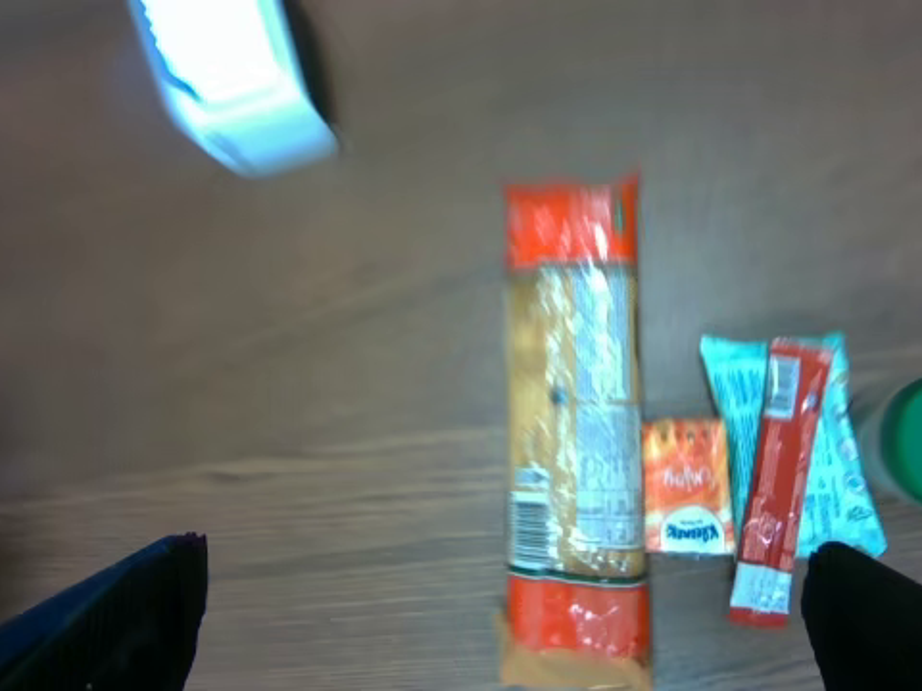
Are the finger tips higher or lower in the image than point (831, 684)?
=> Higher.
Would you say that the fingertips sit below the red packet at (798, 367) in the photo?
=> Yes.
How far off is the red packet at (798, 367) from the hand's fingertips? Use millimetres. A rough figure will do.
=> 294 mm.
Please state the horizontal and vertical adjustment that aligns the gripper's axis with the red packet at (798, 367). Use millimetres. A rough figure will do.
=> Right: 157 mm, then down: 83 mm.
